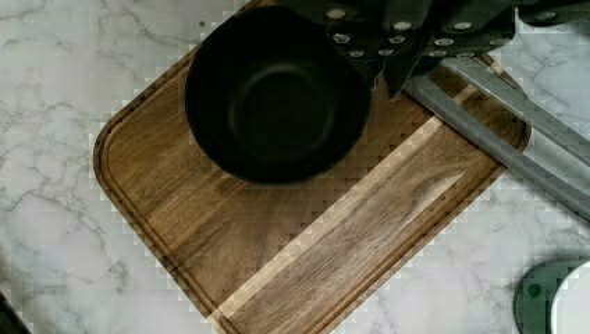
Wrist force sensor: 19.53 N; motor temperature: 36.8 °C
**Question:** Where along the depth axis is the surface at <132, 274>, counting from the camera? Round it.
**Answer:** 45 cm

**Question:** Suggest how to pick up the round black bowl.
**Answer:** Grip it by the rim

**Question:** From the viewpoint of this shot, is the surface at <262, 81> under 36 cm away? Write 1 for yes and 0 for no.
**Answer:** 0

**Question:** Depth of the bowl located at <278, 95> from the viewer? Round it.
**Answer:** 45 cm

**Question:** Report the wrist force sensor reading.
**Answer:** The wrist force sensor reads 19.53 N.

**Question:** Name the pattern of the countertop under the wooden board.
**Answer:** White and grey marble

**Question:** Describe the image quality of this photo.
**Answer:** The photo is fairly low resolution, with visible blocky compression artifacts.

